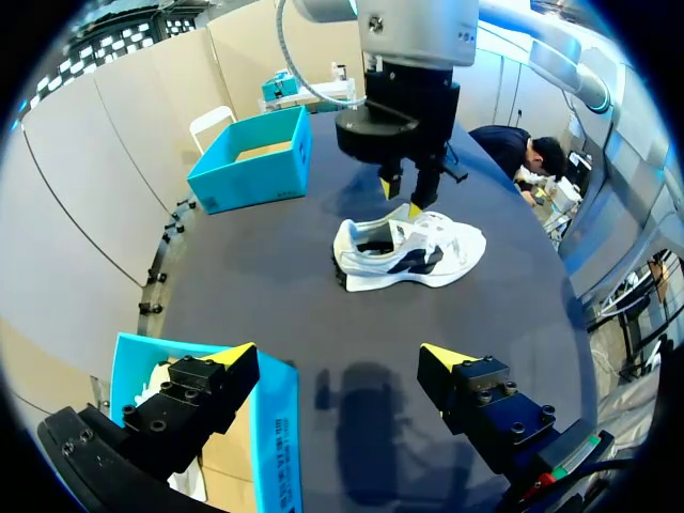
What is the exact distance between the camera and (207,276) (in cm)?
45.2

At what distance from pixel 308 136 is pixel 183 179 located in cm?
211.1

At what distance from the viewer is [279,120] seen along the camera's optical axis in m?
0.683

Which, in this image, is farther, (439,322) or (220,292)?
(220,292)

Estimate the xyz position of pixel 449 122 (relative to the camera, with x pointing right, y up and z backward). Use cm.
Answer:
(10.0, 12.7, -16.0)

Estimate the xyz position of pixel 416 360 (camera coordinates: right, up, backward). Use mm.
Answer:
(120, -155, -317)

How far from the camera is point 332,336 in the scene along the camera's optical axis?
1.168 ft

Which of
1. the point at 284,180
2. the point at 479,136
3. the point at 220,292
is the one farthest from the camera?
the point at 479,136

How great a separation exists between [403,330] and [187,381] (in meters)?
0.336

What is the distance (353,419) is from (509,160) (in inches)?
48.54

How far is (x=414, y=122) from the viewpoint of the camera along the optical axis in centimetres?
14.6

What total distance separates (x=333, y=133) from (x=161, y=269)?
5.916 ft

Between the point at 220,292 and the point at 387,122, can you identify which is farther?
the point at 220,292

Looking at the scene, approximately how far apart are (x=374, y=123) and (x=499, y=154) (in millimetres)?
1112

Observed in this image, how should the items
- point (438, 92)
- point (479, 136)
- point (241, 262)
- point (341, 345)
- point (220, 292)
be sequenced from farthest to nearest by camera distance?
1. point (479, 136)
2. point (241, 262)
3. point (220, 292)
4. point (341, 345)
5. point (438, 92)

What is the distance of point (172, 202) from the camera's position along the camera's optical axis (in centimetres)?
178.3

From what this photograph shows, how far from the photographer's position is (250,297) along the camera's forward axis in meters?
0.411

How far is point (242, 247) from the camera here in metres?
0.486

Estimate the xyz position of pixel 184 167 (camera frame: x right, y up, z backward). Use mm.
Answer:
(-1716, 1047, -1901)

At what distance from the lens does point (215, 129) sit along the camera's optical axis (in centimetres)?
204.0

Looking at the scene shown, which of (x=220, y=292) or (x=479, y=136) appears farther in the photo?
(x=479, y=136)

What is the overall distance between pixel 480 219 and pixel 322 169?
0.453 metres

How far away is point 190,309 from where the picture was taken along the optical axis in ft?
1.337
